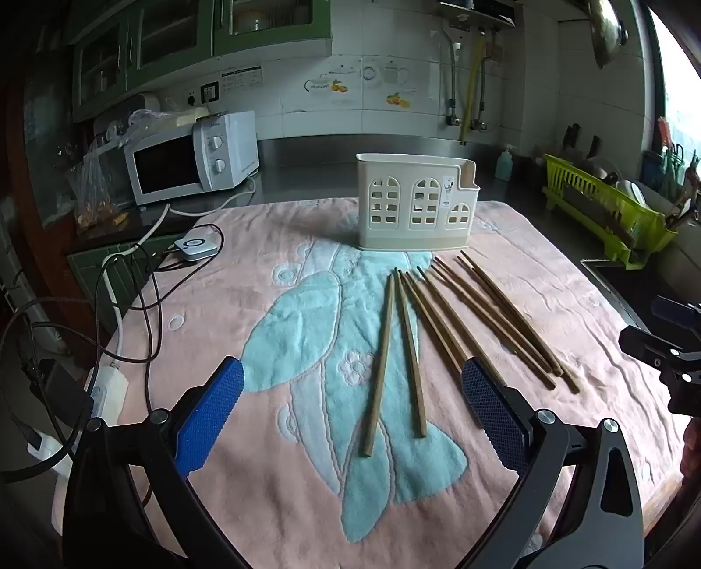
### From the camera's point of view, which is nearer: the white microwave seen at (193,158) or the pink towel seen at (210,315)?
the pink towel

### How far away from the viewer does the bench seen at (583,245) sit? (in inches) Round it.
20in

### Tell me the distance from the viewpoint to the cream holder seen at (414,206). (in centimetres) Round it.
38cm

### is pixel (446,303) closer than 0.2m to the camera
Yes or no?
no

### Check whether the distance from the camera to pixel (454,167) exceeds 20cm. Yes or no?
yes

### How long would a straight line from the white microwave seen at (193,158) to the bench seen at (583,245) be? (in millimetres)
1148mm

